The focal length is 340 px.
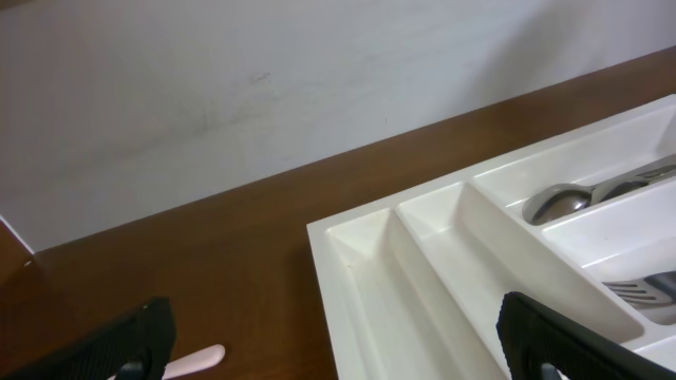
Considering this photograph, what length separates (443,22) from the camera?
0.547 meters

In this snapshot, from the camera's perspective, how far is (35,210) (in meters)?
0.584

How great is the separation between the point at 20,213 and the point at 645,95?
39.88 inches

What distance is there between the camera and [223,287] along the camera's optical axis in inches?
15.43

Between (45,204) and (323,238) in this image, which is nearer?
(323,238)

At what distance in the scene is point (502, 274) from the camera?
30.7 cm

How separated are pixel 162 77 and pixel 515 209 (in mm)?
527

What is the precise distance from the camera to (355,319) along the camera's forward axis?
27.1cm

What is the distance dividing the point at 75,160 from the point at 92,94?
119 millimetres

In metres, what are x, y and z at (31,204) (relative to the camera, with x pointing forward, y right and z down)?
(0.578, -0.526, 0.023)

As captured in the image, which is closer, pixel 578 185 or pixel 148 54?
pixel 578 185

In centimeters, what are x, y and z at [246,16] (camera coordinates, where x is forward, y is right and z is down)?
(50.6, -13.8, -25.9)

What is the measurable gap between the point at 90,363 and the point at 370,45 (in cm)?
56.0

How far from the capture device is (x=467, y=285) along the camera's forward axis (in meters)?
0.309

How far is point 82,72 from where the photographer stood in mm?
506

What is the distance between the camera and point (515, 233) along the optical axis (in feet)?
0.966

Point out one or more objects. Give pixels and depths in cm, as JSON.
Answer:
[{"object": "container", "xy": [423, 253], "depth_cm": 29.9}]
